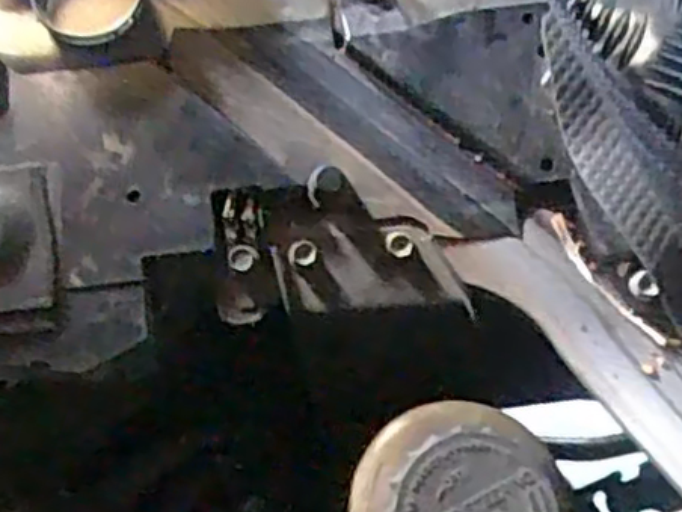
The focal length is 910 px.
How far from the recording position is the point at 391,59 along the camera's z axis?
404 mm

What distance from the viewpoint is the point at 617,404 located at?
38.1 centimetres

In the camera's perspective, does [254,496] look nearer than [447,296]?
No

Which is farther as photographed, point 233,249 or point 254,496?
point 254,496

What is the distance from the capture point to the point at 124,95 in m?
0.397

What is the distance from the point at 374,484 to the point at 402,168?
0.441 feet

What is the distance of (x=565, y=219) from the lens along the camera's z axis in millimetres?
401

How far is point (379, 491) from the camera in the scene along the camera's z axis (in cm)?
37.5

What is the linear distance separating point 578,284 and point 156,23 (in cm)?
22.2

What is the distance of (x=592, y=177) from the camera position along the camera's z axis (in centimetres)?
38.9

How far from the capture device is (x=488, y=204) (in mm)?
402

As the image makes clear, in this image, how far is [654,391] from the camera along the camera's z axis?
382 mm

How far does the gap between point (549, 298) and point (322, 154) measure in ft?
0.374

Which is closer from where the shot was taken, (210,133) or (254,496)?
(210,133)

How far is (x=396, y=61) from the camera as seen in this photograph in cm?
40.4

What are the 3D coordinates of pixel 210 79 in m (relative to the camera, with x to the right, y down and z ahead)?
(-0.059, -0.080, 0.406)

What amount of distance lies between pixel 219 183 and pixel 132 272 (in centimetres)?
5.3

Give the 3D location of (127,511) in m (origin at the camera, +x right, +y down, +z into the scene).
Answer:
(-0.110, 0.131, 0.463)

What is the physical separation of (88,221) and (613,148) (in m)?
0.222

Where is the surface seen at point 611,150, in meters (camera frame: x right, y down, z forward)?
(0.112, -0.044, 0.389)

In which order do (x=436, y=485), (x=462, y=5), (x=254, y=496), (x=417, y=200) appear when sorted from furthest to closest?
1. (x=254, y=496)
2. (x=462, y=5)
3. (x=417, y=200)
4. (x=436, y=485)

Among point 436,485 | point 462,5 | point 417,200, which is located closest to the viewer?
point 436,485

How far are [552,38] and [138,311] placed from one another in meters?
0.214
